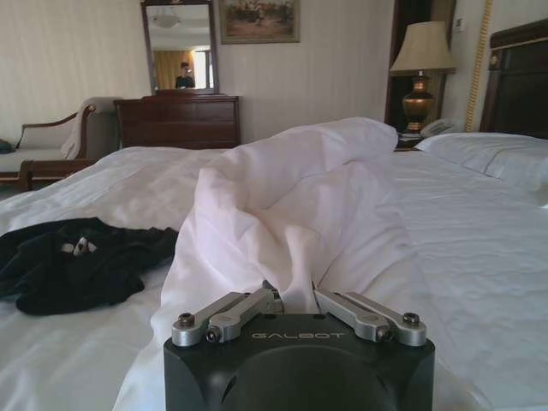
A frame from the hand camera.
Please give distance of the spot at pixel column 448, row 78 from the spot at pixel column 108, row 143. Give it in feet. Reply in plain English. Estimated: 10.0 ft.
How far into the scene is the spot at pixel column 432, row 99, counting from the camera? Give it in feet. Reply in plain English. Looks like 7.6 ft.
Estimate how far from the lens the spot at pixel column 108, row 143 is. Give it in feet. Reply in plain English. 10.8 ft.
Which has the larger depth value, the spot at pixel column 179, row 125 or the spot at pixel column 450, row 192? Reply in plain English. The spot at pixel column 179, row 125.
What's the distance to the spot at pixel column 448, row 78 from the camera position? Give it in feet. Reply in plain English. 7.9 ft from the camera.
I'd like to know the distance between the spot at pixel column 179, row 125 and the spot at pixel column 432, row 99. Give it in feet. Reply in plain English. approx 7.1 ft
